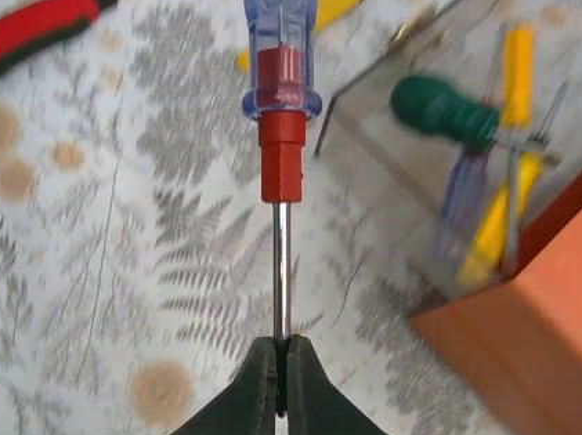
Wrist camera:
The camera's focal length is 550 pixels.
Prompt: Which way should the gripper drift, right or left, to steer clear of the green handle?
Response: Left

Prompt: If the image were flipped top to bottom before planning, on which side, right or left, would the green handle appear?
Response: Right

